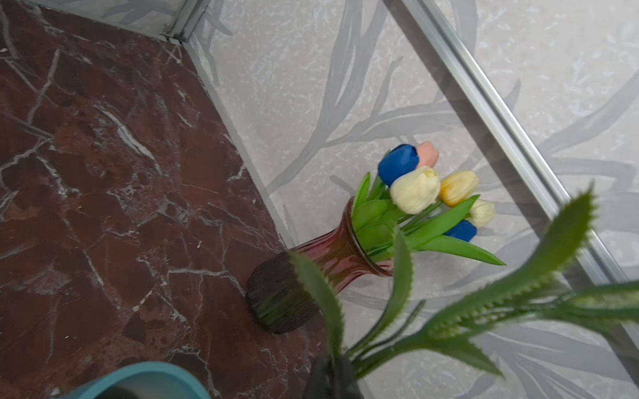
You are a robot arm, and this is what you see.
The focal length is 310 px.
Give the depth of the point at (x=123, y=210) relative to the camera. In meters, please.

It's about 0.396 m away.

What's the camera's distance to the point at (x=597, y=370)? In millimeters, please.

Depth: 377 mm.

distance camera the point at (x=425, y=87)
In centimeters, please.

Roughly 44.3 cm.

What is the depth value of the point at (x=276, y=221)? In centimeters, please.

58.3 cm.

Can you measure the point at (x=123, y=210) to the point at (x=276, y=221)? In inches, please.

It comes to 9.9 in.

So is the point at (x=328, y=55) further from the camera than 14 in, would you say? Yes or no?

yes

